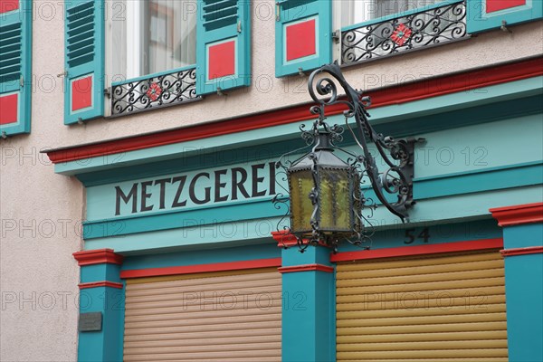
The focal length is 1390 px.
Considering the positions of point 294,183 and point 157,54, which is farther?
point 157,54

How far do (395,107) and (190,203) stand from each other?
2926 millimetres

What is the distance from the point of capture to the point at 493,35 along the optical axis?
1126cm

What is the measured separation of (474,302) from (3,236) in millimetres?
6347

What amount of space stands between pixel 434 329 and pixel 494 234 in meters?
0.99

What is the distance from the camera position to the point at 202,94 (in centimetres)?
1367

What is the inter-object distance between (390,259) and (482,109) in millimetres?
1758

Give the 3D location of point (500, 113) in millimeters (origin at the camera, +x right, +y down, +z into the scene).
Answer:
(1849, -543, 11191)

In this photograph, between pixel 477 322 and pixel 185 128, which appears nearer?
pixel 477 322

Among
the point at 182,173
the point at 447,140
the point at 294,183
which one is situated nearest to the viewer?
the point at 294,183

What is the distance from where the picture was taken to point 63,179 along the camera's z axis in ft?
49.8

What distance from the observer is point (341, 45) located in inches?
498

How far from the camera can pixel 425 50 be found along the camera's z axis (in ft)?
38.8

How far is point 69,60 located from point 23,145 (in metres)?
1.19

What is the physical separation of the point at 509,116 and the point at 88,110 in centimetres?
531

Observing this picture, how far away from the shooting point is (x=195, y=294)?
14.0m

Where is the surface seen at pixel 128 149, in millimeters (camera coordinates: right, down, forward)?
(-1448, -317, 14107)

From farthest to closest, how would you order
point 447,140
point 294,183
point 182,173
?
point 182,173
point 447,140
point 294,183

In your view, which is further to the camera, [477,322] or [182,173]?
[182,173]

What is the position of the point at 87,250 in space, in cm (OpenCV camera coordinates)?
(-195, 73, 1474)

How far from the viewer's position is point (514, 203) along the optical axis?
36.1 feet

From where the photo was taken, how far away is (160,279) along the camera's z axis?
1440 cm

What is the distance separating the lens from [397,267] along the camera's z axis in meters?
12.2
